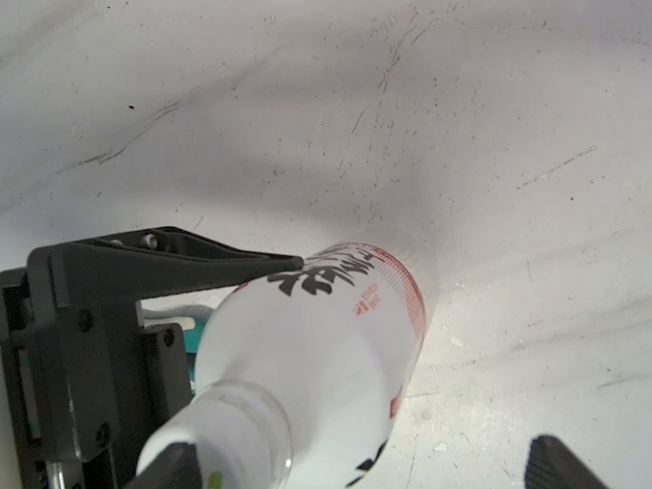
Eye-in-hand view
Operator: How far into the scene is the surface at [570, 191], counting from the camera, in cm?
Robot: about 27.9 centimeters
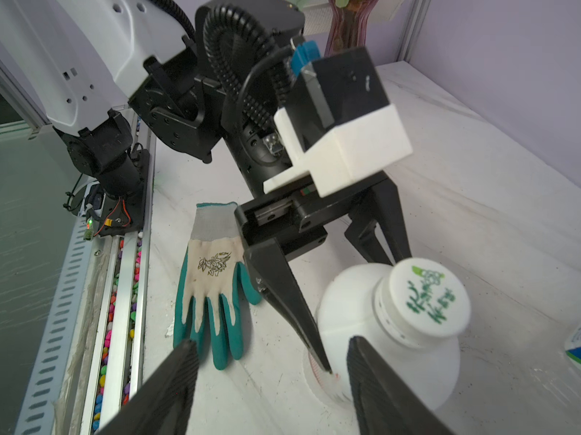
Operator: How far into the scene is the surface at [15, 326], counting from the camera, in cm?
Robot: about 30.6 centimeters
